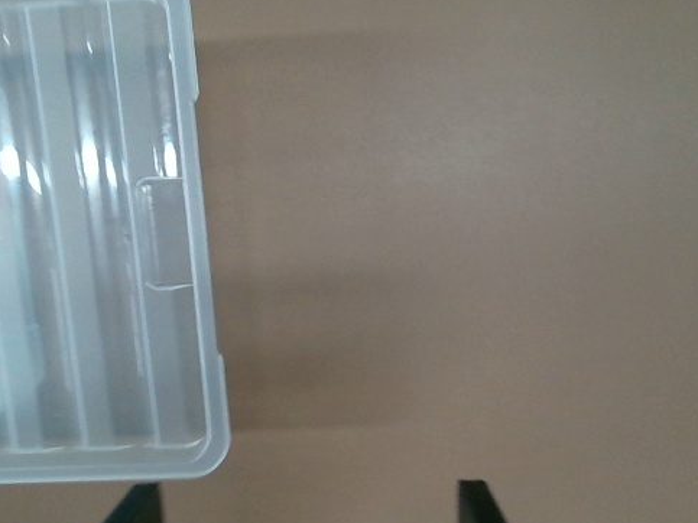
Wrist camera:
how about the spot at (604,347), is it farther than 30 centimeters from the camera Yes.
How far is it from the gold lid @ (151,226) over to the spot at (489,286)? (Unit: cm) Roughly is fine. No gold lid in view.
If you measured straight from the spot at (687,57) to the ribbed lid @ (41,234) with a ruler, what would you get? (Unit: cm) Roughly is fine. 68 centimeters.
